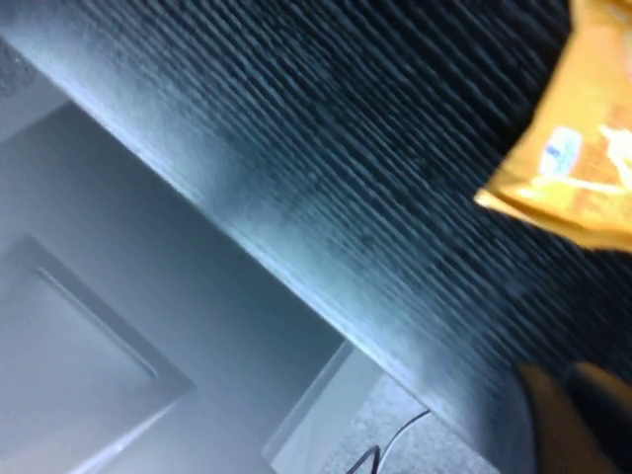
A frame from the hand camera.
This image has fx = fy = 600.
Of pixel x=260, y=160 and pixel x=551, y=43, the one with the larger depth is pixel x=260, y=160.
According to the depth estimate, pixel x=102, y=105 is 0.258 meters from the camera.
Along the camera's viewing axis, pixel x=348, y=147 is 0.242 meters out.
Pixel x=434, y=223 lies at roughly 0.246 meters from the camera.
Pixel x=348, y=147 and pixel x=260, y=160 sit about 0.038 meters from each other.
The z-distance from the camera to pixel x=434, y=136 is 0.234 meters.
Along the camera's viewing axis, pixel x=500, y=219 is 0.239 meters out.
